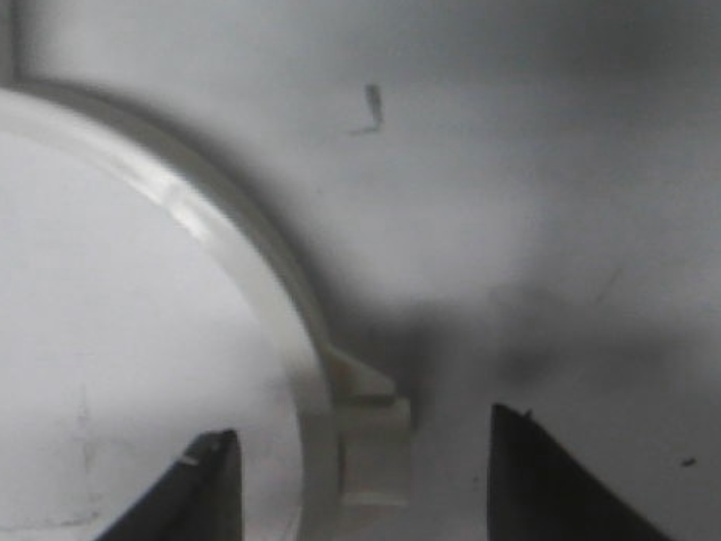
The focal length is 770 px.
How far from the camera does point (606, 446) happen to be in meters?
0.146

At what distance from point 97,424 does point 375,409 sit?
0.054 metres

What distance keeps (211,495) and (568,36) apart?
94mm

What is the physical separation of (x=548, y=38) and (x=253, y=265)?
6.3cm

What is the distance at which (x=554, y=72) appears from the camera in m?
0.133

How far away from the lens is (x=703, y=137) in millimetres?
135

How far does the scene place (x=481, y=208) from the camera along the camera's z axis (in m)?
0.137

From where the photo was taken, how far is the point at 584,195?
0.449ft

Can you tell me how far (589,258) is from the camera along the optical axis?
139 mm

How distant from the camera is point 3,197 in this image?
0.137 meters

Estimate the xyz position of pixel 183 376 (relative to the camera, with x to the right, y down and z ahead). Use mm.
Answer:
(-33, 20, 143)

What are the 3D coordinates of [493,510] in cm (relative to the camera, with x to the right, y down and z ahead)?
(2.0, 3.5, 11.4)

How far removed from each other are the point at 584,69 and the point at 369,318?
58 millimetres

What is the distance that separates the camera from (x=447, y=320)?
0.141 metres

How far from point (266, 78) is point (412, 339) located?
0.054 metres

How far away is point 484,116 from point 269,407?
67mm

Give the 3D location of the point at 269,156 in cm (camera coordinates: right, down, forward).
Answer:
(-1.6, -2.0, 13.5)

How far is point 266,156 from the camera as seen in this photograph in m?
0.135
